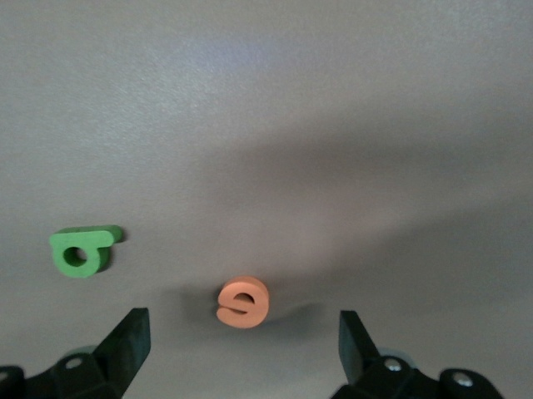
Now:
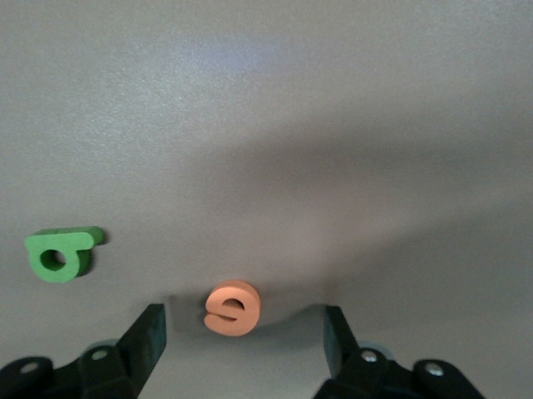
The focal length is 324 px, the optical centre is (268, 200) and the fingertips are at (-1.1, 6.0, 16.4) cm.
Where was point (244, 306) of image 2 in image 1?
[254, 300]
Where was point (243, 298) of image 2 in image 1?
[253, 292]
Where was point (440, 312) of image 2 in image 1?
[439, 303]
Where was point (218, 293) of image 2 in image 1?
[230, 288]
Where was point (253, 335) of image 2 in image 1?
[262, 326]
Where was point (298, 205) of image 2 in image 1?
[305, 205]
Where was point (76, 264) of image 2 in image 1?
[96, 261]
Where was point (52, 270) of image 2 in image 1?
[74, 266]
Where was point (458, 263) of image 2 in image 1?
[456, 258]
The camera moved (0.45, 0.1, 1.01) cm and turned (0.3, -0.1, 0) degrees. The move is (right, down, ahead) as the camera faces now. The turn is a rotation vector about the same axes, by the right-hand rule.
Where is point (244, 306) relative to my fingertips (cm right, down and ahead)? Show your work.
Match in image 1: (254, 300)
Lens distortion: small, but the point shifts too little to triangulate reliably
Depth ≈ 14.8 cm
Right of the camera = (x - centre x) · depth / focal length = (244 - 268) · 14.8 / 324 = -1.1 cm
Down from the camera = (y - centre y) · depth / focal length = (306 - 200) · 14.8 / 324 = 4.8 cm
Offset = (right, down, depth) - fingertips = (-1.1, 4.8, 14.8) - (-1.1, 6.0, 16.4) = (0.0, -1.2, -1.6) cm
Between the fingers? maybe
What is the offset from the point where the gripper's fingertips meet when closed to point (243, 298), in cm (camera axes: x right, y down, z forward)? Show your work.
Match in image 1: (253, 292)
Lens distortion: small
With the camera's turn undone = (253, 292) rotated by (-0.3, 0.1, 0) degrees = (254, 294)
Disparity in x = 254 - 243 = 11 px
Pixels from centre = 254 - 268 = -14 px
Depth = (focal length · move right - pixels from centre · move ahead) / disparity = (324 · 0.45 - (-14) · 1.01) / 11 = (145.8 - (-14.14)) / 11 = 159.94 / 11 = 14.5 cm
Right of the camera = (x - centre x) · depth / focal length = (243 - 268) · 14.5 / 324 = -1.1 cm
Down from the camera = (y - centre y) · depth / focal length = (298 - 200) · 14.5 / 324 = 4.4 cm
Offset = (right, down, depth) - fingertips = (-1.1, 4.4, 14.5) - (-1.1, 6.0, 16.4) = (0.0, -1.6, -1.9) cm
Between the fingers? maybe
